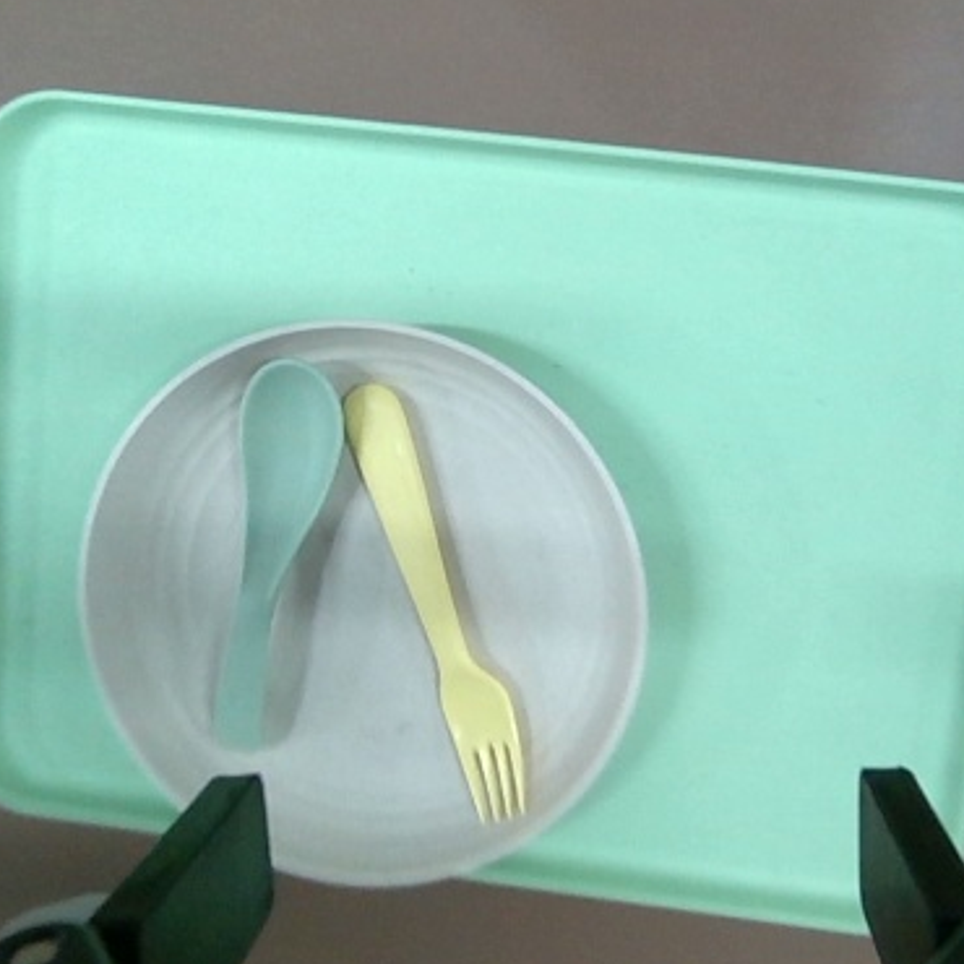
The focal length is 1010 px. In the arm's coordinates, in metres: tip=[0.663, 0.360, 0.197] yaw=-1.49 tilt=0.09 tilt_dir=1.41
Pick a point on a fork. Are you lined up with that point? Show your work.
Fork: at (478, 704)
Spot straight below the gripper: (643, 547)
Offset right in the image ~ -0.060 m
Offset up in the image ~ -0.058 m
Image right, in the arm's axes = (cos(yaw), sin(yaw)) = (cos(-1.49), sin(-1.49)) = (0.081, -0.997)
Image up, in the arm's axes = (-sin(yaw), cos(yaw)) = (0.997, 0.081)
Move = offset right * image right + offset up * image up = -0.060 * (0.081, -0.997) + (-0.058) * (0.997, 0.081) = (-0.063, 0.055) m
Goal = tip + move = (0.663, 0.360) + (-0.063, 0.055) = (0.600, 0.415) m
Length of the move = sqrt((-0.063)**2 + 0.055**2) = 0.084 m
Lined up (within 0.02 m)? 0.084 >= 0.02, so no
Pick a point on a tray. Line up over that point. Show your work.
Tray: at (795, 358)
Spot straight below the gripper: (643, 547)
Offset right in the image ~ 0.052 m
Offset up in the image ~ 0.063 m
Image right, in the arm's axes = (cos(yaw), sin(yaw)) = (cos(-1.49), sin(-1.49)) = (0.081, -0.997)
Image up, in the arm's axes = (-sin(yaw), cos(yaw)) = (0.997, 0.081)
Move = offset right * image right + offset up * image up = 0.052 * (0.081, -0.997) + 0.063 * (0.997, 0.081) = (0.067, -0.047) m
Goal = tip + move = (0.663, 0.360) + (0.067, -0.047) = (0.730, 0.313) m
Length of the move = sqrt(0.067**2 + (-0.047)**2) = 0.082 m
Lined up to begin with (within 0.02 m)? 0.082 >= 0.02, so no
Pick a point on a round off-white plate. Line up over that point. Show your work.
Round off-white plate: at (368, 795)
Spot straight below the gripper: (643, 547)
Offset right in the image ~ -0.103 m
Offset up in the image ~ -0.096 m
Image right, in the arm's axes = (cos(yaw), sin(yaw)) = (cos(-1.49), sin(-1.49)) = (0.081, -0.997)
Image up, in the arm's axes = (-sin(yaw), cos(yaw)) = (0.997, 0.081)
Move = offset right * image right + offset up * image up = -0.103 * (0.081, -0.997) + (-0.096) * (0.997, 0.081) = (-0.104, 0.095) m
Goal = tip + move = (0.663, 0.360) + (-0.104, 0.095) = (0.559, 0.455) m
Length of the move = sqrt((-0.104)**2 + 0.095**2) = 0.141 m
Lined up to begin with (within 0.02 m)? 0.141 >= 0.02, so no
